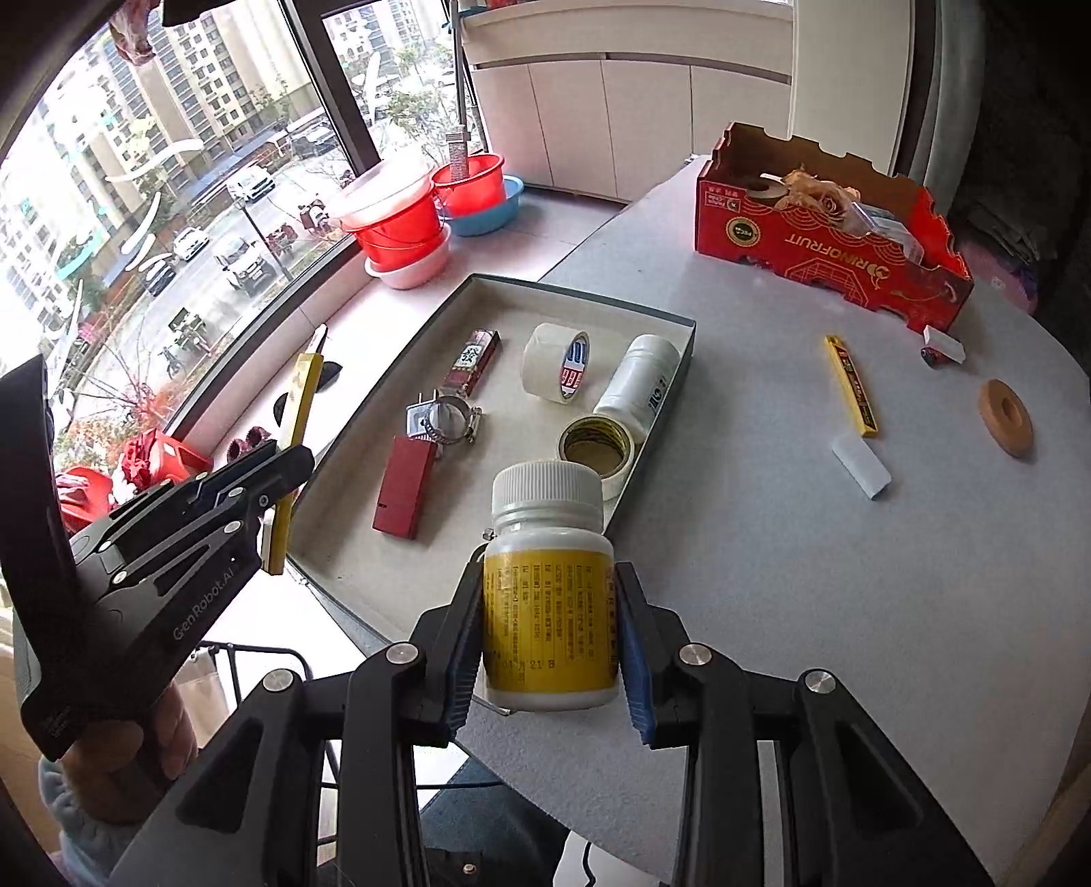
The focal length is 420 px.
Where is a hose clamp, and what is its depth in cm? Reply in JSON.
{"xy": [446, 417], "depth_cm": 29.7}
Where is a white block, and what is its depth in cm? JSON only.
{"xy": [861, 467], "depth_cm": 23.7}
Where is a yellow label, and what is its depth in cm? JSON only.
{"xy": [549, 613], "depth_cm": 8.9}
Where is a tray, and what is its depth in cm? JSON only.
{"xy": [508, 443], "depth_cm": 29.5}
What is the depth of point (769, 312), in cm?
32.6
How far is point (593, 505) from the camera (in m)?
0.106
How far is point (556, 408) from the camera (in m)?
0.303
